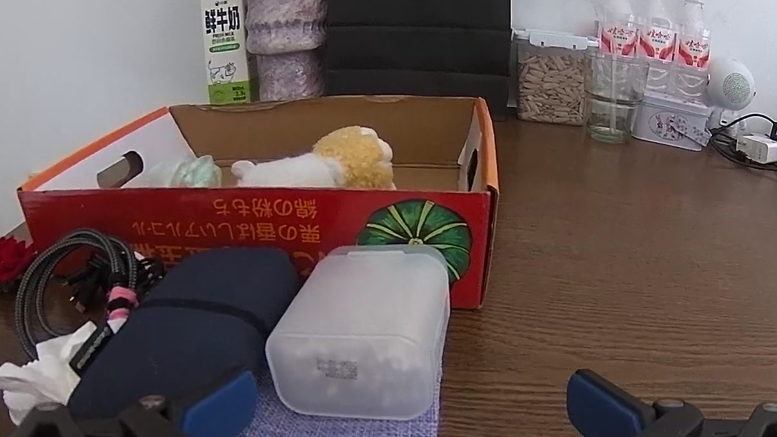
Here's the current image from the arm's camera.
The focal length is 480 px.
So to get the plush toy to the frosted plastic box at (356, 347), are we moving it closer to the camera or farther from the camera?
Closer.
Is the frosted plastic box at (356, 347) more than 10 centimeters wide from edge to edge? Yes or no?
No.
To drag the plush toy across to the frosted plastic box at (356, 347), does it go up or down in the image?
Down.
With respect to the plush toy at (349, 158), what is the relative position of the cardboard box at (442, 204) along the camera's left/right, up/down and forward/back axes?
5.9 centimeters right; 4.4 centimeters down; 9.6 centimeters back.
